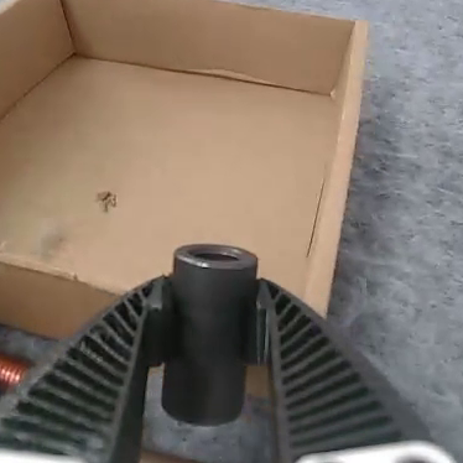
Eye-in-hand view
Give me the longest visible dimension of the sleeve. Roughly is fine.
0.04 metres

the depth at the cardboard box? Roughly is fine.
0.26 metres

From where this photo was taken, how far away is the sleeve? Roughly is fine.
0.11 metres

